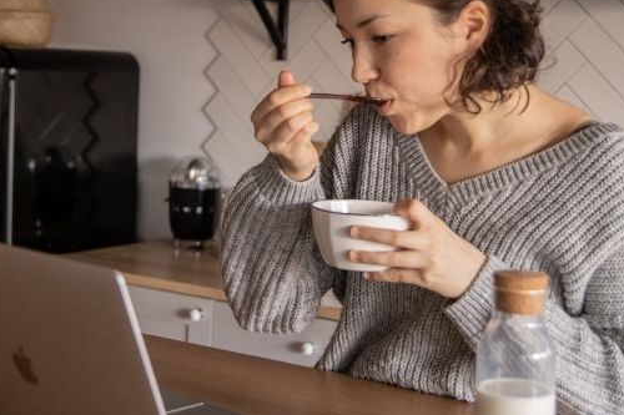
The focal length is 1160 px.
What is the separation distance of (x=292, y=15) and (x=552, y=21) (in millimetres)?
781

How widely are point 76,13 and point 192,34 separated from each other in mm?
504

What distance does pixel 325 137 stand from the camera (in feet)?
10.4

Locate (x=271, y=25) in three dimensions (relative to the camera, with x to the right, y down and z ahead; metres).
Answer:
(-0.11, -0.50, 3.19)

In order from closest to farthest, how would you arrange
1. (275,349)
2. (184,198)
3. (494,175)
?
(494,175), (275,349), (184,198)

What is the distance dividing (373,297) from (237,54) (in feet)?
5.95

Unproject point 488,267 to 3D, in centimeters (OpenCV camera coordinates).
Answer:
(20, 7, 131)

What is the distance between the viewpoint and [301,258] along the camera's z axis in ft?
5.33

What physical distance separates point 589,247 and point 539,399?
50 centimetres

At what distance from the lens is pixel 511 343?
1051 mm

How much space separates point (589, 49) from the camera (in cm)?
275

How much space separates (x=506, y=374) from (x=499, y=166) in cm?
58

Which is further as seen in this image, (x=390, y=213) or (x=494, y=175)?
(x=494, y=175)

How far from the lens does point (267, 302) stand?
1636mm

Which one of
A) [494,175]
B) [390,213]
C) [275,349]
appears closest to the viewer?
[390,213]

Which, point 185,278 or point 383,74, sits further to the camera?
point 185,278

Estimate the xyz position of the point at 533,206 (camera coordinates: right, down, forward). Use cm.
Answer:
(29, 0, 154)

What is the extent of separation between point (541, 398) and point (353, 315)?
2.16 ft

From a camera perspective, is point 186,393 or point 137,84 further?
point 137,84

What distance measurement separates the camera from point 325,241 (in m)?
1.27

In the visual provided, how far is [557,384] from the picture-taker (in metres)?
1.34

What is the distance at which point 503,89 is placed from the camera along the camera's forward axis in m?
1.57

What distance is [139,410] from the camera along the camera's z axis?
958 mm
